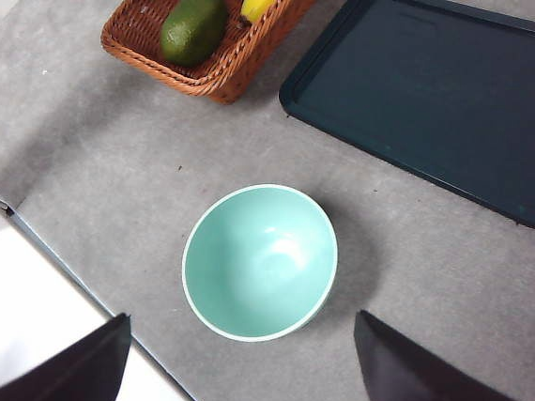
Question: How far does the camera sit from the avocado, in cm?
Answer: About 43.5 cm

Question: alignment move for the avocado, in cm?
Answer: 5.0 cm to the left, 10.1 cm up

Question: What's the distance between the gripper's fingertips and the teal bowl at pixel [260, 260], in cm?
Answer: About 24.5 cm

